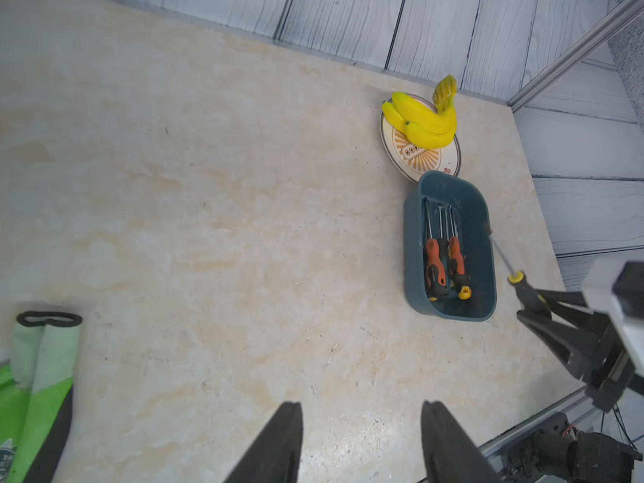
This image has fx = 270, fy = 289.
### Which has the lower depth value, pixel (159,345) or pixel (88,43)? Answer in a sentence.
Pixel (159,345) is nearer the lens.

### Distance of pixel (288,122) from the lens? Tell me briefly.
18.6 inches.

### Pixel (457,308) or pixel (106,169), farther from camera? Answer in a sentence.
That would be pixel (457,308).

